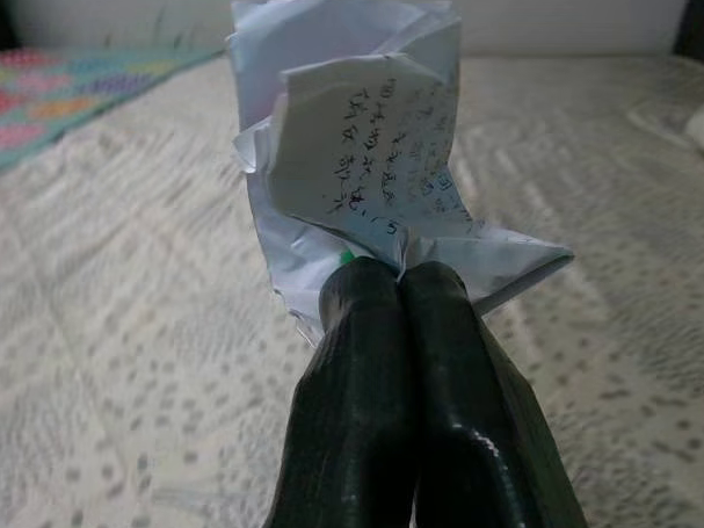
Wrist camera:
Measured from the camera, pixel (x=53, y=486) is 9.0 in away.
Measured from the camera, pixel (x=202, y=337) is 12.4 in away.
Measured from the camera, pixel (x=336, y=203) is 4.5 in away.
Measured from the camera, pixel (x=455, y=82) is 4.8 in away.
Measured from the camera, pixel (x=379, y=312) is 2.9 in away.
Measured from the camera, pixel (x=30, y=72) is 42.2 in away.
